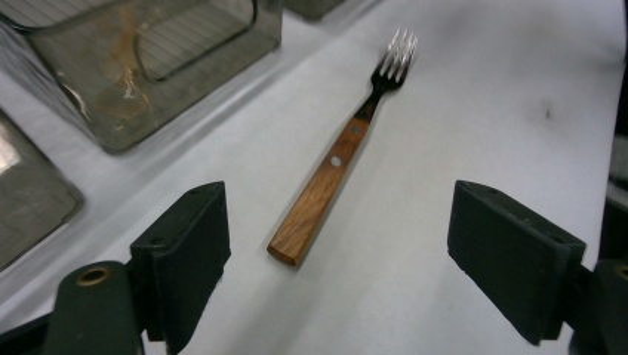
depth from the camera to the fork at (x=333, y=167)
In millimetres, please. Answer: I'd estimate 177 mm.
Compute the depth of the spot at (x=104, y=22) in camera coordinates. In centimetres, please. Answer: I'd say 13.1 cm.
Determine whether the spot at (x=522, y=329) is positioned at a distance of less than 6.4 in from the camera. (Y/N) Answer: Y
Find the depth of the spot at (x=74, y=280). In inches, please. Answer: I'd say 2.4 in.
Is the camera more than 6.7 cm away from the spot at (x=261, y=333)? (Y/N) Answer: Y
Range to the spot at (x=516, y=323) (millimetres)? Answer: About 75 mm.
